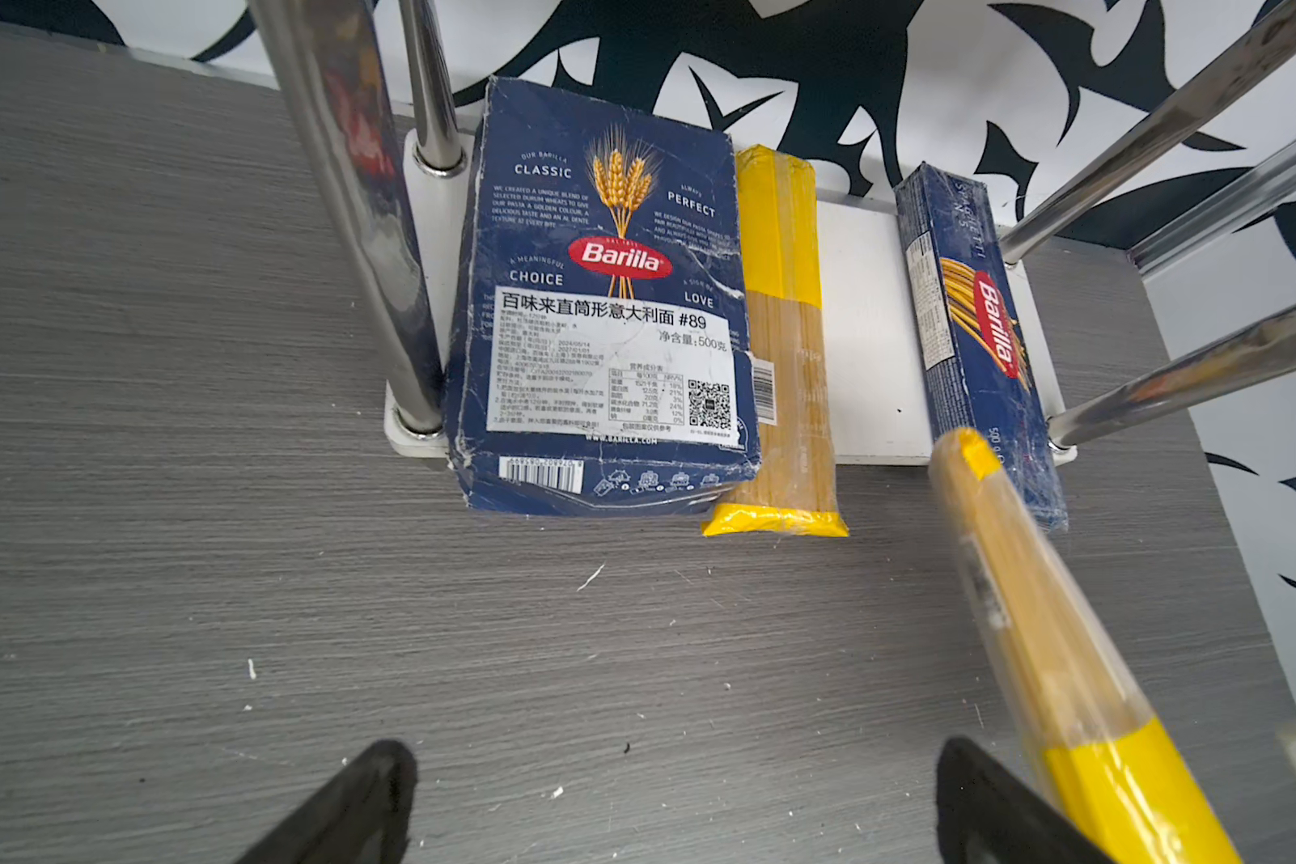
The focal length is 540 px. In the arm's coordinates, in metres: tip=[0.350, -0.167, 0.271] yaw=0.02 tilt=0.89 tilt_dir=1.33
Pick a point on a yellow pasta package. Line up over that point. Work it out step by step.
Yellow pasta package: at (789, 497)
Where the gripper would land: (533, 720)
Error right in the image ≈ 0.122 m
Error up in the image ≈ 0.111 m
Image right, in the arm's axes = (cos(yaw), sin(yaw)) = (cos(0.02), sin(0.02)) = (1.000, 0.020)
Image up, in the arm's axes = (-sin(yaw), cos(yaw)) = (-0.020, 1.000)
Move = error right · image right + error up · image up = 0.122 · (1.000, 0.020) + 0.111 · (-0.020, 1.000) = (0.120, 0.113) m
Goal = tip + move = (0.350, -0.167) + (0.120, 0.113) = (0.470, -0.054) m
Length of the move = √(0.120² + 0.113²) = 0.165 m
Lined up already (within 0.02 m)? 0.165 ≥ 0.02, so no
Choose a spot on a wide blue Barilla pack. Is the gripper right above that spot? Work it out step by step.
Wide blue Barilla pack: at (601, 399)
Where the gripper would land: (533, 720)
Error right in the image ≈ 0.007 m
Error up in the image ≈ 0.130 m
Image right, in the arm's axes = (cos(yaw), sin(yaw)) = (cos(0.02), sin(0.02)) = (1.000, 0.020)
Image up, in the arm's axes = (-sin(yaw), cos(yaw)) = (-0.020, 1.000)
Move = error right · image right + error up · image up = 0.007 · (1.000, 0.020) + 0.130 · (-0.020, 1.000) = (0.004, 0.130) m
Goal = tip + move = (0.350, -0.167) + (0.004, 0.130) = (0.354, -0.037) m
Length of the move = √(0.004² + 0.130²) = 0.130 m
Lined up (within 0.02 m)? 0.130 ≥ 0.02, so no
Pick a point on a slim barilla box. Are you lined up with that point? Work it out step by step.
Slim barilla box: at (979, 375)
Where the gripper would land: (533, 720)
Error right in the image ≈ 0.275 m
Error up in the image ≈ 0.207 m
Image right, in the arm's axes = (cos(yaw), sin(yaw)) = (cos(0.02), sin(0.02)) = (1.000, 0.020)
Image up, in the arm's axes = (-sin(yaw), cos(yaw)) = (-0.020, 1.000)
Move = error right · image right + error up · image up = 0.275 · (1.000, 0.020) + 0.207 · (-0.020, 1.000) = (0.271, 0.212) m
Goal = tip + move = (0.350, -0.167) + (0.271, 0.212) = (0.621, 0.045) m
Length of the move = √(0.271² + 0.212²) = 0.344 m
Lined up (within 0.02 m)? 0.344 ≥ 0.02, so no
